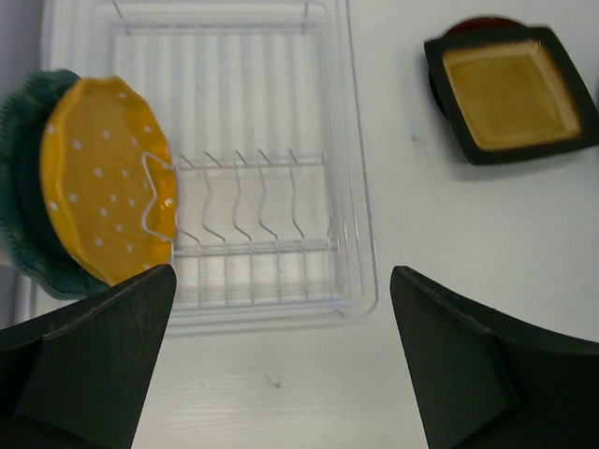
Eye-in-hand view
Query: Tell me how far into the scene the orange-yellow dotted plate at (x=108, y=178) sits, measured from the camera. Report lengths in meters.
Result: Approximately 0.324 m.
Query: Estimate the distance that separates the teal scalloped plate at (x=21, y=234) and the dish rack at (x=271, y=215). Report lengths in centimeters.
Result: About 25.8 cm, straight-line.
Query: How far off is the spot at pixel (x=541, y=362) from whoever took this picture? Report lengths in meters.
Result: 0.059 m.
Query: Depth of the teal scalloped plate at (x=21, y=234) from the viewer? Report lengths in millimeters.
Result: 255 mm, roughly.
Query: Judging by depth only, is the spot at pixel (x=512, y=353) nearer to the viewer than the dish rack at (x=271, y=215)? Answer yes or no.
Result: yes
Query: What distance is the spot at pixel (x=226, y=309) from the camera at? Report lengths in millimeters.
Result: The depth is 428 mm.
